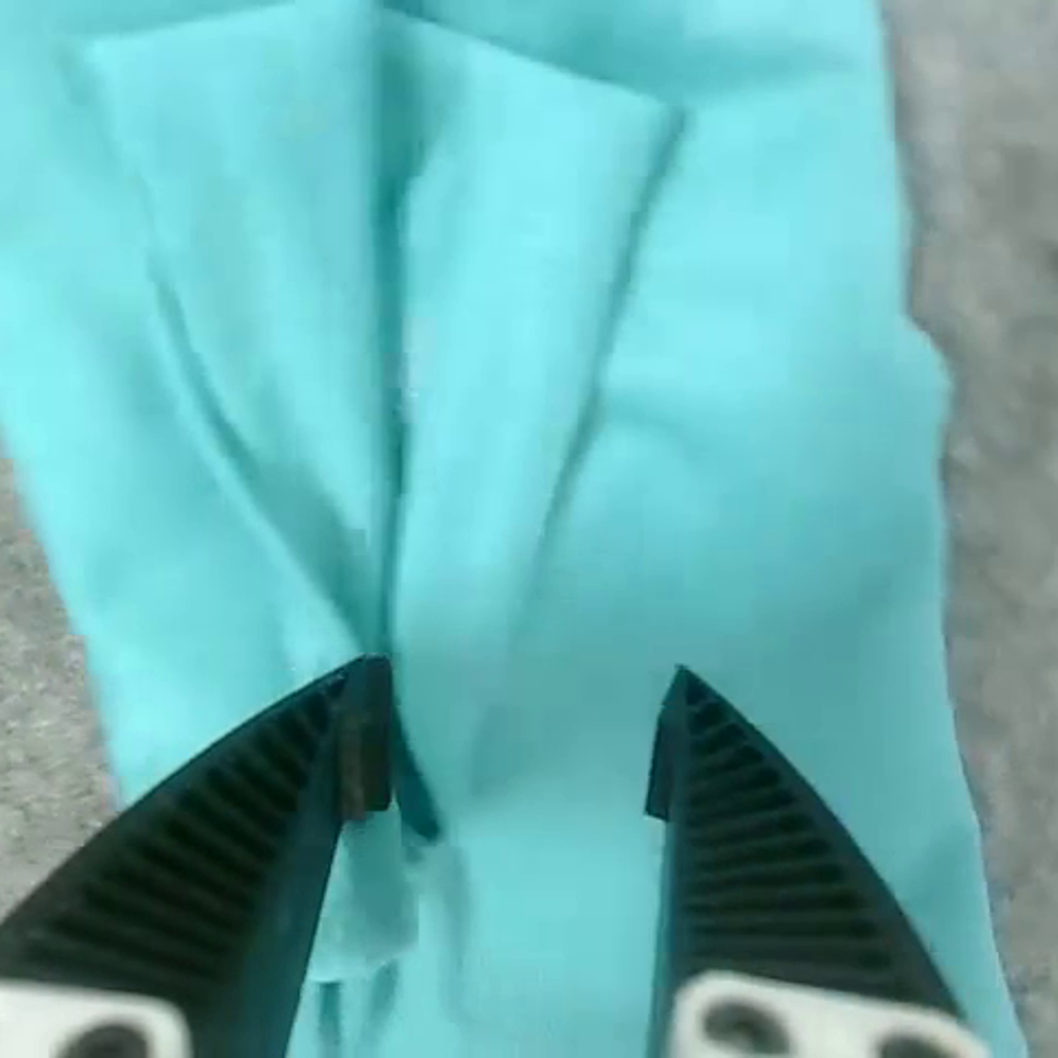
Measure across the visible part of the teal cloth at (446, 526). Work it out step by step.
Actual span: about 12.5 cm
Opposite edges: (54, 572), (936, 469)
Span in pixels = sqrt((936 - 54)^2 + (572 - 469)^2) = 888 px
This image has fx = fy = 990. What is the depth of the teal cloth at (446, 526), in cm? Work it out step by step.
Distance from the camera = focal length * actual span / span in pixels = 990 * 12.5 / 888 = 13.9 cm
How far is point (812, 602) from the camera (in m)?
0.144
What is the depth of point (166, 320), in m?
0.127
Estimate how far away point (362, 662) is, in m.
0.128
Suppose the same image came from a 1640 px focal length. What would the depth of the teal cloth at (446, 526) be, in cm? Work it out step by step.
Distance from the camera = focal length * actual span / span in pixels = 1640 * 12.5 / 888 = 23.1 cm
